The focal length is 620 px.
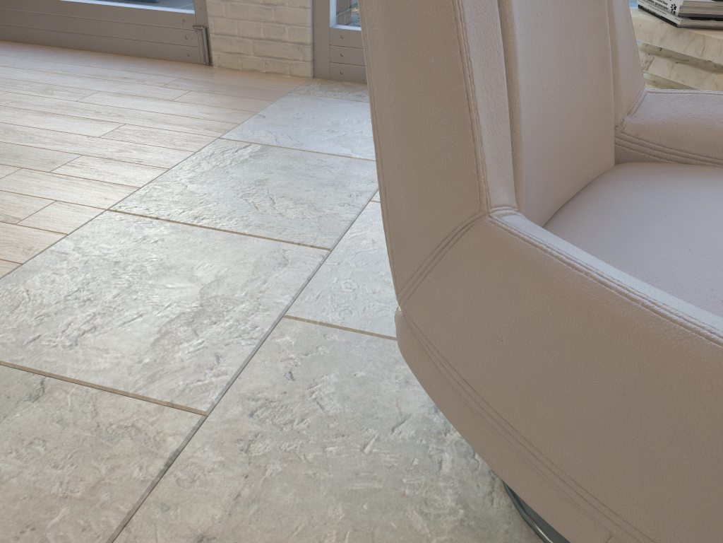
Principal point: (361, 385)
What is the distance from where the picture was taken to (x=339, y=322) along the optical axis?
1397mm

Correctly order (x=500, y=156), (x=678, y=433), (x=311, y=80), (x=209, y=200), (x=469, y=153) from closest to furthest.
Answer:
(x=678, y=433)
(x=469, y=153)
(x=500, y=156)
(x=209, y=200)
(x=311, y=80)

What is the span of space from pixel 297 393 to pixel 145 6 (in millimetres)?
2942

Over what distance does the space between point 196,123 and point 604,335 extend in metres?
2.33

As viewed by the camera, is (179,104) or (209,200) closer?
(209,200)

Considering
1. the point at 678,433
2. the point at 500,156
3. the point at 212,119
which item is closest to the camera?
the point at 678,433

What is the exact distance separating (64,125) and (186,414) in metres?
1.82

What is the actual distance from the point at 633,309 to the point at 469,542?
20.6 inches

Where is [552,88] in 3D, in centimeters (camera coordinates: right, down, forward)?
(26, -40, 83)

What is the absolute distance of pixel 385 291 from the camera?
1.51m

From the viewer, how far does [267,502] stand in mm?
991

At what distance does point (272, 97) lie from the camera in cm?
277

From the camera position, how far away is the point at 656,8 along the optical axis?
1.76 m

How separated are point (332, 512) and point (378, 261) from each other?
84 centimetres

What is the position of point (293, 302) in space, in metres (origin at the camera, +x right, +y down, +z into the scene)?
(-0.16, -0.20, 1.46)

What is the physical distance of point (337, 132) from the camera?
7.98ft

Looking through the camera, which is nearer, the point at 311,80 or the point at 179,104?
the point at 179,104

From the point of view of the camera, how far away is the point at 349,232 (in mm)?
1751

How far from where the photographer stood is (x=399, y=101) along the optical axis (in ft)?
2.18

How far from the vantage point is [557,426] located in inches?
23.7

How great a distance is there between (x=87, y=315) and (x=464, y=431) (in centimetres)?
102

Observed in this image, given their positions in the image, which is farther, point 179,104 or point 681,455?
point 179,104

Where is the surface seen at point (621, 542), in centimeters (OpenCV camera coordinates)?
(25, 15, 59)
